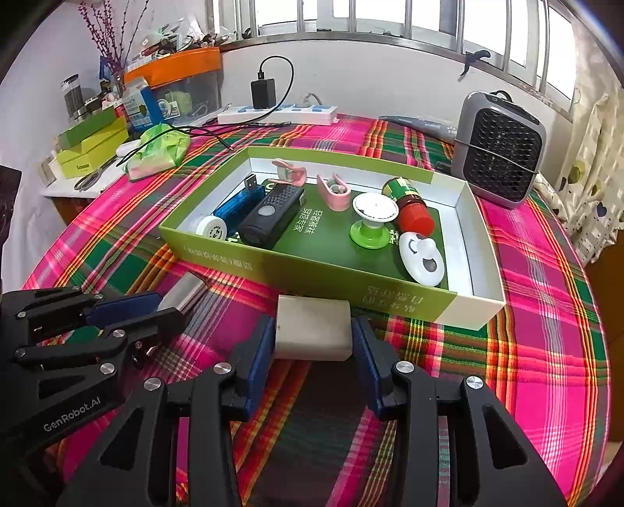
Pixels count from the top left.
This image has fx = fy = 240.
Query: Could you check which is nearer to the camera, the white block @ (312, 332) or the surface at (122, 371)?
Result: the surface at (122, 371)
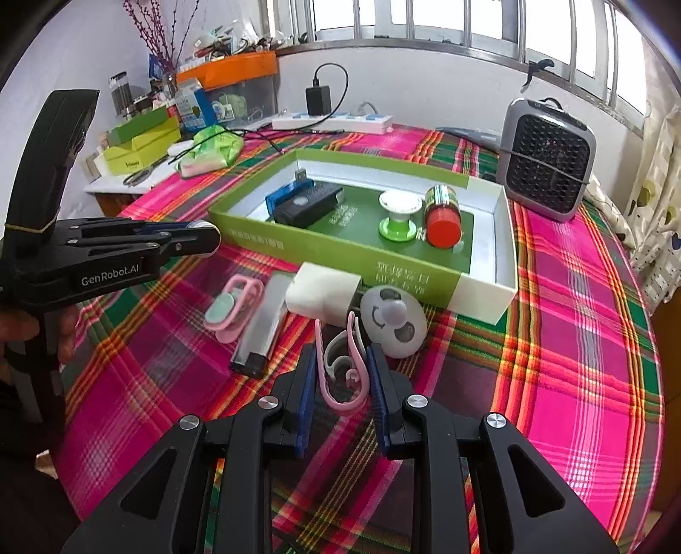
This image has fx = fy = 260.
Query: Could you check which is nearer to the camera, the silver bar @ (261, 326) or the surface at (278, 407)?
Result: the surface at (278, 407)
